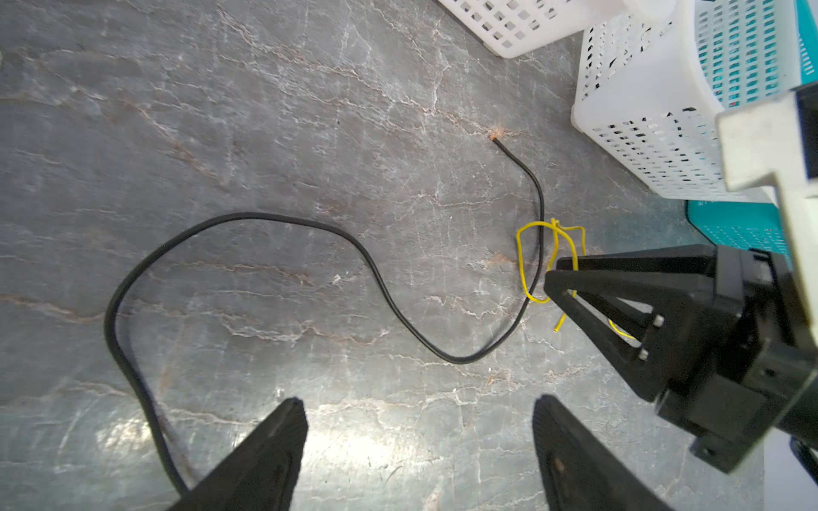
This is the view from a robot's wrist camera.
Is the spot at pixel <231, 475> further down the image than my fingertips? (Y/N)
Y.
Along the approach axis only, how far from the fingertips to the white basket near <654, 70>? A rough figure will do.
0.17 m.
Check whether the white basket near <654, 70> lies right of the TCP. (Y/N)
Y.
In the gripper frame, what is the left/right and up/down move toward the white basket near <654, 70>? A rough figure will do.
Right 0.17 m and up 0.10 m.
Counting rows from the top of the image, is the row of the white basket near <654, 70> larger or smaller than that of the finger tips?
Smaller.
